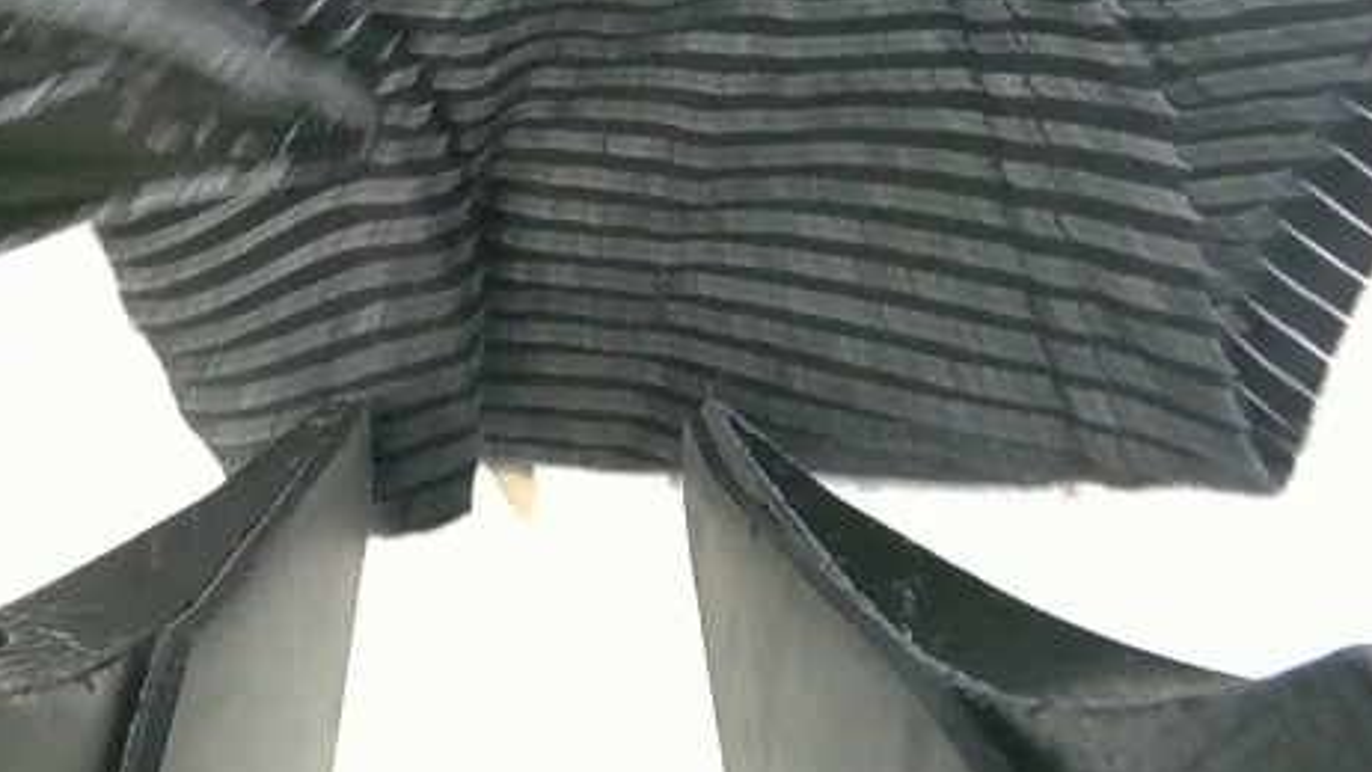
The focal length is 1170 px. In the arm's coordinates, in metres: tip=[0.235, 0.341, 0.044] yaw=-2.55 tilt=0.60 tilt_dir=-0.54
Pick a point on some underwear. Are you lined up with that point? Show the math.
Underwear: pixel (895, 120)
Spot straight below the gripper: (554, 375)
Offset right in the picture ≈ 0.042 m
Offset up in the picture ≈ 0.039 m
Picture right, in the arm's axes = (cos(yaw), sin(yaw)) = (cos(-2.55), sin(-2.55)) = (-0.830, -0.558)
Picture up, in the arm's axes = (-sin(yaw), cos(yaw)) = (0.558, -0.830)
Move = offset right * picture right + offset up * picture up = 0.042 * (-0.830, -0.558) + 0.039 * (0.558, -0.830) = (-0.013, -0.056) m
New position = tip + move = (0.235, 0.341) + (-0.013, -0.056) = (0.222, 0.285) m
Length of the move = sqrt((-0.013)^2 + (-0.056)^2) = 0.057 m
Lined up (within 0.02 m)? 0.057 >= 0.02, so no
